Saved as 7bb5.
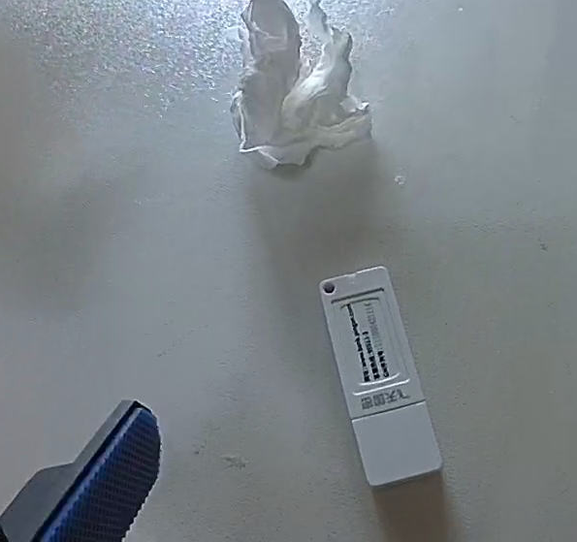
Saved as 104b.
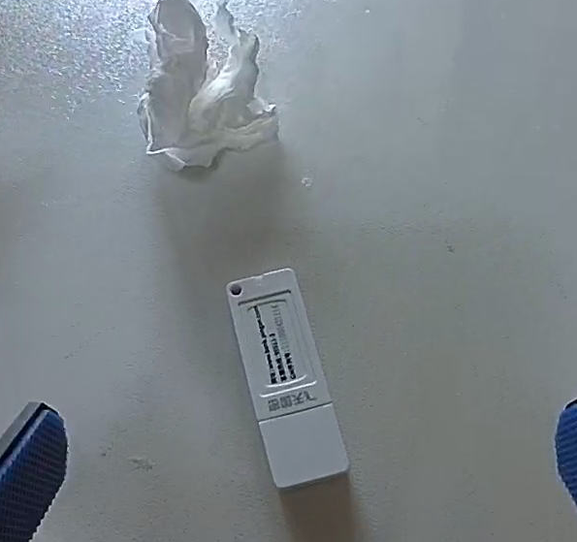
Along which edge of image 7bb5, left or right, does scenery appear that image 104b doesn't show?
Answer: left
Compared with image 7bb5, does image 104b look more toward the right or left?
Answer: right
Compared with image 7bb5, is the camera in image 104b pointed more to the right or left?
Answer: right
